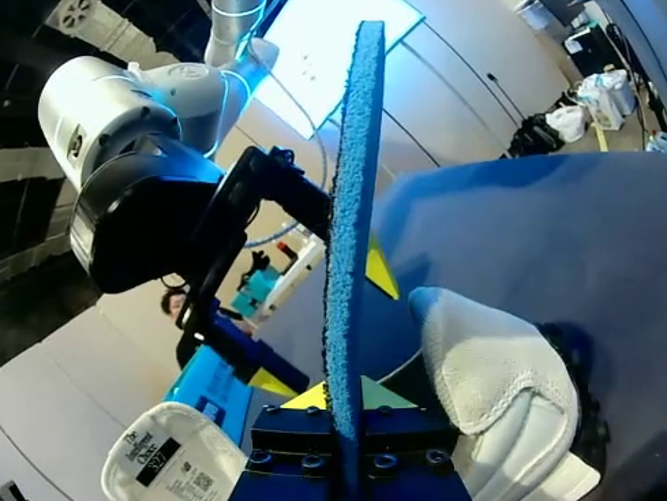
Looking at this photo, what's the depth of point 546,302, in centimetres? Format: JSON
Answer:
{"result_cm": 16.8}
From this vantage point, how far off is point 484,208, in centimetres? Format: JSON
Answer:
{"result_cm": 33.8}
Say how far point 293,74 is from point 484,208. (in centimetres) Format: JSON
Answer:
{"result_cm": 155.6}
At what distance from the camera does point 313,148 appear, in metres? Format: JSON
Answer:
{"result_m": 2.001}
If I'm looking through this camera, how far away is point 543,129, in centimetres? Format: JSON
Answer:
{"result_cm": 154.2}
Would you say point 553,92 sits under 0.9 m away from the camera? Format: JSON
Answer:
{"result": false}
